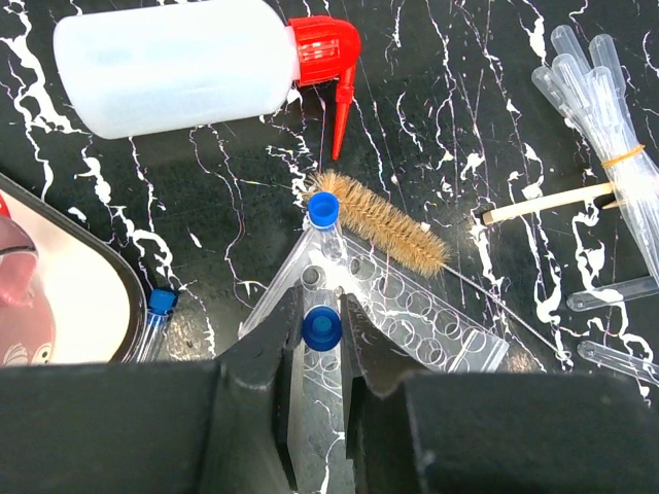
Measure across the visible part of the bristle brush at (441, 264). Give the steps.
Physical size ≈ 16.9 cm
Edges: (311, 177), (529, 324)
Apparent size = √((529 - 311)² + (324 - 177)²) = 263 px
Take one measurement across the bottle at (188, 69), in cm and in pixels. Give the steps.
Physical size ≈ 14.8 cm
Edges: (55, 57), (353, 84)
Apparent size = √((353 - 55)² + (84 - 57)²) = 299 px
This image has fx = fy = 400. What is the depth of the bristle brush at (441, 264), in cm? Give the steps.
Depth = focal length × physical size / apparent size = 400 × 16.9 / 263 = 25.7 cm
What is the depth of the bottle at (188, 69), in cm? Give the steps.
Depth = focal length × physical size / apparent size = 400 × 14.8 / 299 = 19.8 cm
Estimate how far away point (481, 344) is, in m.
0.244
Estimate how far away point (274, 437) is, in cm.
7.0
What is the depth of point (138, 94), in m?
0.193
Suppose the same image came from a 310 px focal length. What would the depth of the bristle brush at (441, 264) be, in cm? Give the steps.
Depth = focal length × physical size / apparent size = 310 × 16.9 / 263 = 19.9 cm
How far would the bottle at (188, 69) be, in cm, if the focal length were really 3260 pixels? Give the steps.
Depth = focal length × physical size / apparent size = 3260 × 14.8 / 299 = 161.4 cm
